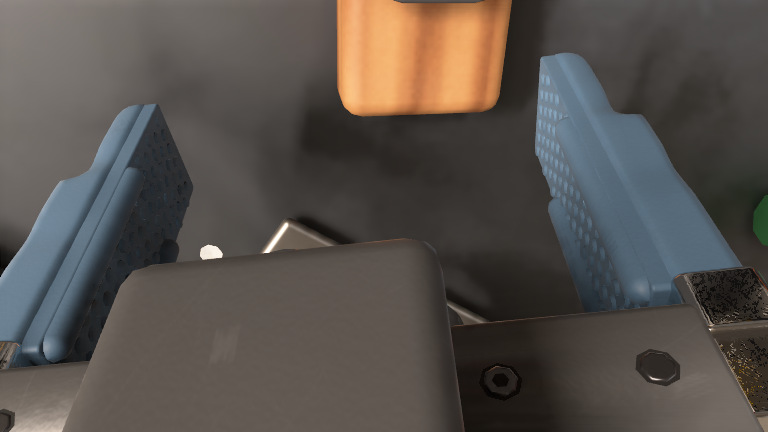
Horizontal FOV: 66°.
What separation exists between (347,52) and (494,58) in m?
0.044

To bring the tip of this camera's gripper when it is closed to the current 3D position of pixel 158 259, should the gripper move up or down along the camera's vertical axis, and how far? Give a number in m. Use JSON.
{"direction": "down", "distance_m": 0.034}

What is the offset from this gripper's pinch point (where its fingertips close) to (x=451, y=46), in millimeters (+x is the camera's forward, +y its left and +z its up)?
(16, -27, 25)

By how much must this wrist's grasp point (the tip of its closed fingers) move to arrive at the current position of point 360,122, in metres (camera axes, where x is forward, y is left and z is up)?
(0.045, 0.000, 0.008)

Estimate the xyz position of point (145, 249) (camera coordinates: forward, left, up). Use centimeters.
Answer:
(13.4, 5.4, -0.8)

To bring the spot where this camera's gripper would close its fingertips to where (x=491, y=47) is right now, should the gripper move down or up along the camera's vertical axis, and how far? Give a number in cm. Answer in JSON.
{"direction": "up", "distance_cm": 2.6}

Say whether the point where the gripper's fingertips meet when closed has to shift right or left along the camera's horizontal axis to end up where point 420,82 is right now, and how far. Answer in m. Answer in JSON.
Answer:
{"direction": "right", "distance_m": 0.019}

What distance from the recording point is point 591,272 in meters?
0.120

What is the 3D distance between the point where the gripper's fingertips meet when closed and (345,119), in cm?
4.5

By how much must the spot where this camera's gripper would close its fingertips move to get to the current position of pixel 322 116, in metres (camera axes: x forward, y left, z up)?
(0.042, 0.013, 0.010)

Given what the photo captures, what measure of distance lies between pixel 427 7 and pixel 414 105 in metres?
0.028

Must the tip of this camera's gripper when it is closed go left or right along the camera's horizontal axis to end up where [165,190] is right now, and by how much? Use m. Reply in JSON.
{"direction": "left", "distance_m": 0.047}

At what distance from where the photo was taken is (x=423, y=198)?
22.1cm

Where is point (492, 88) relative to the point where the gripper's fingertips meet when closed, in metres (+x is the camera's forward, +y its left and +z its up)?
(0.025, -0.041, 0.015)

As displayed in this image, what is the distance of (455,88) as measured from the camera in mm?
179

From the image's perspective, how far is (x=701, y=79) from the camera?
0.219 metres

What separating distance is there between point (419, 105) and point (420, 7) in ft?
0.093

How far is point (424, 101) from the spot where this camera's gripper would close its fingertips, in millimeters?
32

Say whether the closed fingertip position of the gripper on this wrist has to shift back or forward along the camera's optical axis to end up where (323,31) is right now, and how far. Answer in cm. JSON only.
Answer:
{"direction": "forward", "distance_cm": 2.8}

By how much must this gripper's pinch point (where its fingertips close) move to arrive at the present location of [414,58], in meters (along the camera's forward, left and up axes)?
(0.015, -0.017, 0.022)
